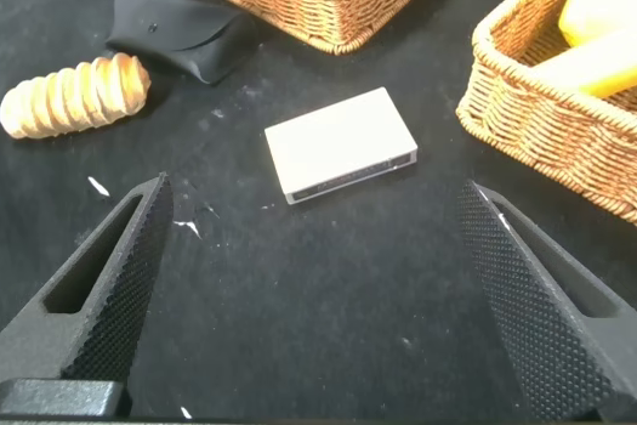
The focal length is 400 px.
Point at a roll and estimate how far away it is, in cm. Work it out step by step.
Pixel: (75, 96)
Opposite edges: (65, 68), (83, 130)
Size in pixels = sqrt((83 - 65)^2 + (130 - 68)^2) = 65 px
True size: about 6.0 cm
Distance = focal length * true size / size in pixels = 400 * 6.0 / 65 = 36.9 cm
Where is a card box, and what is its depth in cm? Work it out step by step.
Pixel: (341, 142)
Opposite edges: (275, 167), (404, 122)
Size in pixels = sqrt((404 - 275)^2 + (167 - 122)^2) = 137 px
True size: about 9.7 cm
Distance = focal length * true size / size in pixels = 400 * 9.7 / 137 = 28.3 cm
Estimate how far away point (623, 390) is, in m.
0.063
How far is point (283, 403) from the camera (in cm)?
22.8
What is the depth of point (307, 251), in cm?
26.7
